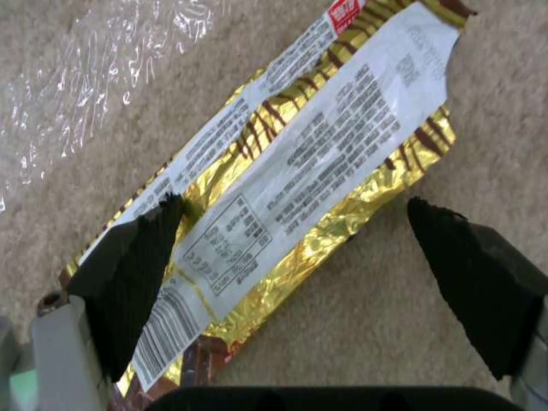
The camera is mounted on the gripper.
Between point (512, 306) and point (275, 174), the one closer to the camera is point (512, 306).
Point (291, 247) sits 116mm from the camera.
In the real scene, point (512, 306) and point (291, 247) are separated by 70mm, point to point.
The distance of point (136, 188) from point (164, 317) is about 48mm.
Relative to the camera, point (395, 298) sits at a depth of 121mm.
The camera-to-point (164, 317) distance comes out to 120mm.
